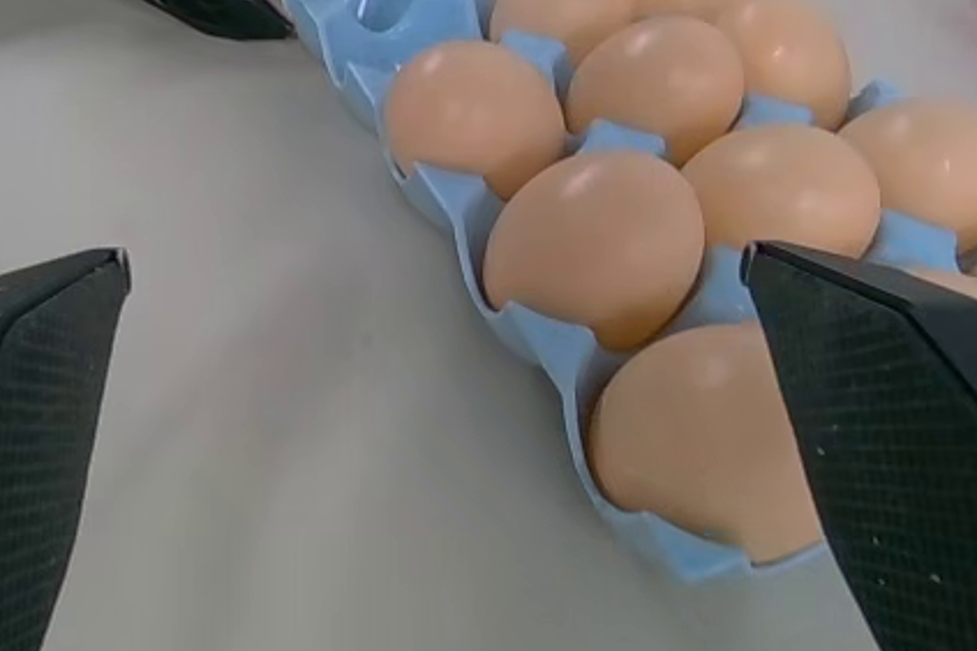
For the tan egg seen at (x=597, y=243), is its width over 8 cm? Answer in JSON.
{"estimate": false}
